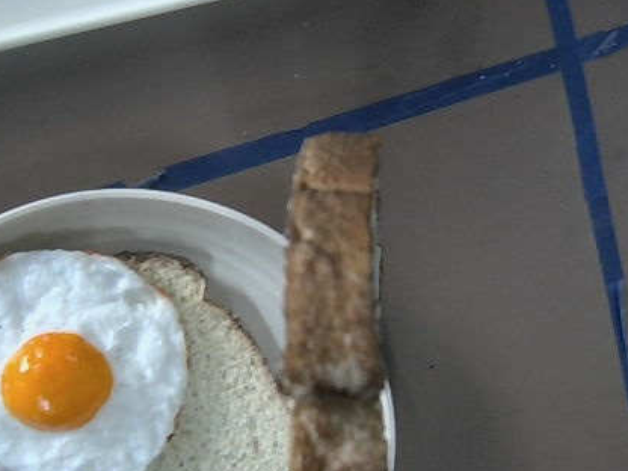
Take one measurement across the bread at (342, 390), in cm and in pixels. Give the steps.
True span: about 1.6 cm
Edge pixels: (284, 392), (382, 389)
Apparent span = sqrt((382 - 284)^2 + (392 - 389)^2) = 98 px
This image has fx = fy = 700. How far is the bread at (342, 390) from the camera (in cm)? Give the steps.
Distance = focal length * true span / apparent span = 700 * 1.6 / 98 = 11.4 cm
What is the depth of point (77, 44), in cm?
25.3
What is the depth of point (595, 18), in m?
0.291
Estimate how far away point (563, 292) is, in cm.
30.8
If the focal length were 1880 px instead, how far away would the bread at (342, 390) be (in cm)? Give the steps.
Distance = focal length * true span / apparent span = 1880 * 1.6 / 98 = 30.7 cm
